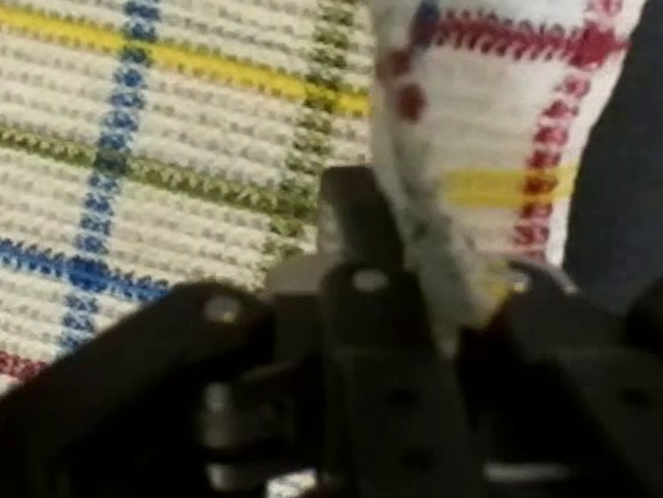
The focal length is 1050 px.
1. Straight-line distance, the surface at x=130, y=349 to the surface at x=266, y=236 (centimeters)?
About 13.2 cm.
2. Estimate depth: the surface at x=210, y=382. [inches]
Approximately 4.5 in.
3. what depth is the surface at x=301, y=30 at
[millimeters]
I'd estimate 228 mm.
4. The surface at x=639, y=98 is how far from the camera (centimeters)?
Its depth is about 23.0 cm.
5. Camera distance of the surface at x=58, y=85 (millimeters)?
Depth: 235 mm.
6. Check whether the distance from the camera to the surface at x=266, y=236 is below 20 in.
yes
